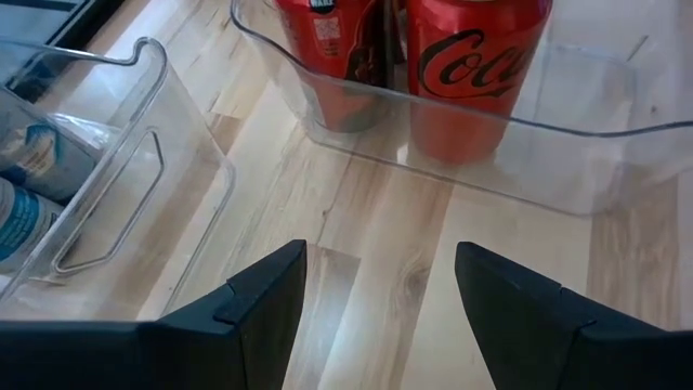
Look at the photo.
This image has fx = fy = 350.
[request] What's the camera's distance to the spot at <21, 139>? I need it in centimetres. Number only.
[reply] 23.5
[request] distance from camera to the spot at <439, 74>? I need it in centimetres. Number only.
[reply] 18.7
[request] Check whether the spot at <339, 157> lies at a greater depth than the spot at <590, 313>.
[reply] Yes
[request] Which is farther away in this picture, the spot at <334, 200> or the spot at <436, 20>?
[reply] spot at <334, 200>
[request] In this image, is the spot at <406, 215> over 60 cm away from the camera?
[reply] No
